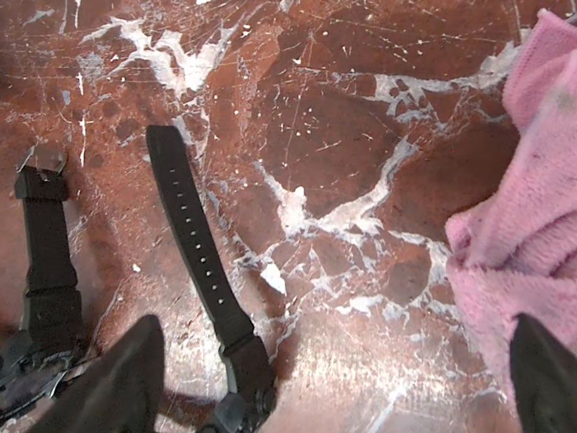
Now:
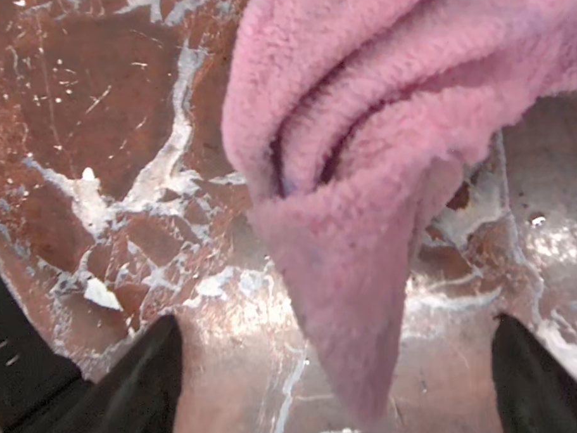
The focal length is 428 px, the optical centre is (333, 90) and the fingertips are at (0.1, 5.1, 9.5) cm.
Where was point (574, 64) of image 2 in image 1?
out of view
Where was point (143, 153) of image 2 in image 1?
[347, 193]
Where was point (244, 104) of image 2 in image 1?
[511, 215]
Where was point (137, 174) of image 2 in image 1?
[336, 206]
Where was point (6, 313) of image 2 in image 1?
[216, 265]
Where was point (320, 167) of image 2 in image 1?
[556, 266]
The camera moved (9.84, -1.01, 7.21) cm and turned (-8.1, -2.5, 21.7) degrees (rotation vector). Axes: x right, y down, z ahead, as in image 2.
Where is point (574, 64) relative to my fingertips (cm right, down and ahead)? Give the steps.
Same point in image 1: out of view, so can't triangulate
Depth ≈ 11.0 cm
Right of the camera = (x - centre x) * depth / focal length = (574 - 333) * 11.0 / 428 = 6.2 cm
Down from the camera = (y - centre y) * depth / focal length = (64 - 90) * 11.0 / 428 = -0.7 cm
Offset = (right, down, depth) - fingertips = (6.2, -0.7, 11.0) - (0.1, 5.1, 9.5) = (6.1, -5.8, 1.5) cm
Is that point where the fingertips would close? no
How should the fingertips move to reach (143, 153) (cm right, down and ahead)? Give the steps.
Same point in image 1: (347, 193)
Lens distortion: small
With the camera's turn undone = (347, 193) rotated by (8.1, 2.5, -21.7) degrees = (390, 117)
Disparity in x = 390 - 143 = 247 px
Pixels from centre = 390 - 333 = 57 px
Depth = (focal length * move right - pixels from centre * move ahead) / disparity = (428 * 9.84 - 57 * 7.21) / 247 = (4211.52 - 410.97) / 247 = 3800.55 / 247 = 15.4 cm
Right of the camera ≈ -6.8 cm
Down from the camera ≈ 2.1 cm
Offset = (right, down, depth) - fingertips = (-6.8, 2.1, 15.4) - (0.1, 5.1, 9.5) = (-6.9, -3.0, 5.9) cm
Is that point where the fingertips would close? no
